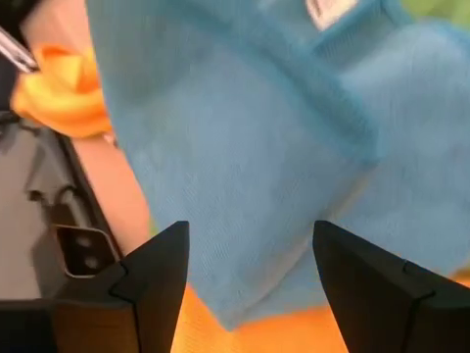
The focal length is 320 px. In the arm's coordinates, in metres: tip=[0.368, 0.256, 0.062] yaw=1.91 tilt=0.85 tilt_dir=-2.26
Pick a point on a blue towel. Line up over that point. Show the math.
Blue towel: at (234, 161)
Going straight down, the gripper lands at: (289, 244)
Gap right in the picture ≈ -0.017 m
Gap up in the picture ≈ 0.036 m
Picture right, in the arm's axes = (cos(yaw), sin(yaw)) = (cos(1.91), sin(1.91)) = (-0.333, 0.943)
Picture up, in the arm's axes = (-sin(yaw), cos(yaw)) = (-0.943, -0.333)
Move = gap right × picture right + gap up × picture up = -0.017 × (-0.333, 0.943) + 0.036 × (-0.943, -0.333) = (-0.028, -0.028) m
New position = tip + move = (0.368, 0.256) + (-0.028, -0.028) = (0.340, 0.228) m
Length of the move = √((-0.028)² + (-0.028)²) = 0.040 m
Lined up to begin with (within 0.02 m)? 0.040 ≥ 0.02, so no
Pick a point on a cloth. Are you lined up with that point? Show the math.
Cloth: at (58, 93)
Going straight down, the gripper lands at: (289, 244)
Gap right in the picture ≈ -0.189 m
Gap up in the picture ≈ 0.137 m
Picture right, in the arm's axes = (cos(yaw), sin(yaw)) = (cos(1.91), sin(1.91)) = (-0.333, 0.943)
Picture up, in the arm's axes = (-sin(yaw), cos(yaw)) = (-0.943, -0.333)
Move = gap right × picture right + gap up × picture up = -0.189 × (-0.333, 0.943) + 0.137 × (-0.943, -0.333) = (-0.066, -0.224) m
New position = tip + move = (0.368, 0.256) + (-0.066, -0.224) = (0.302, 0.032) m
Length of the move = √((-0.066)² + (-0.224)²) = 0.234 m
Lined up (within 0.02 m)? 0.234 ≥ 0.02, so no
